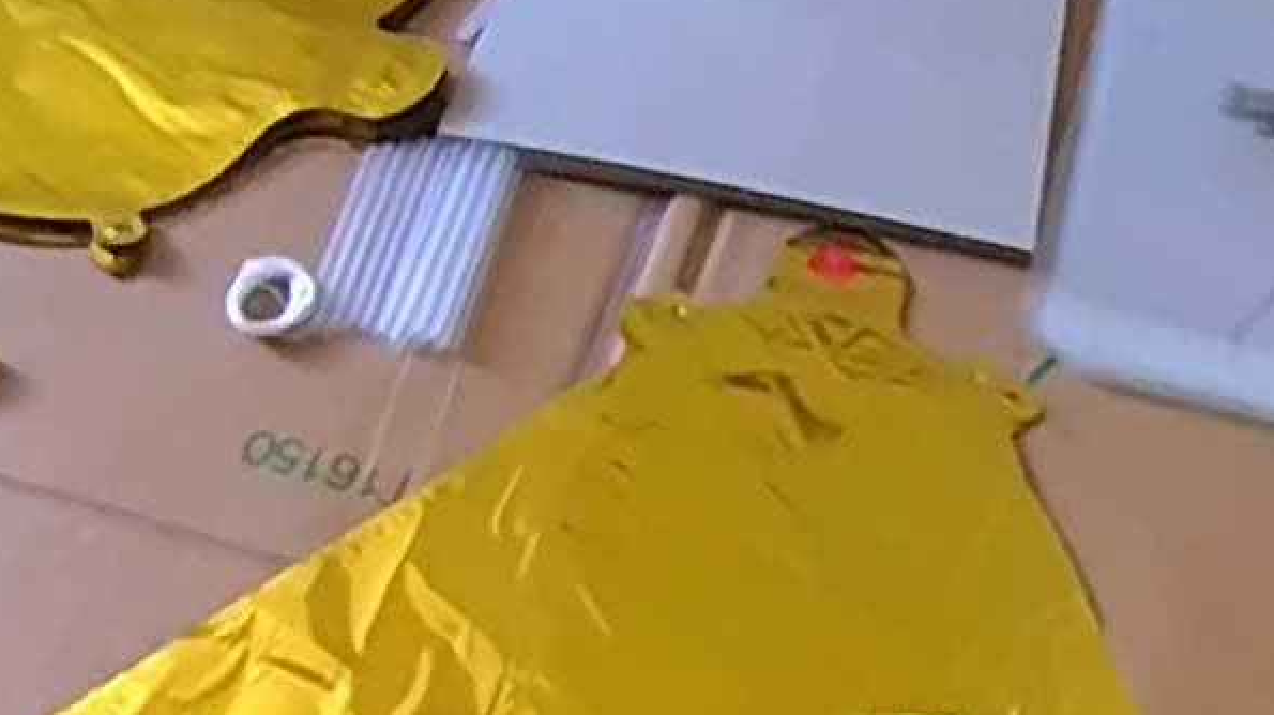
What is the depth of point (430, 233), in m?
0.518
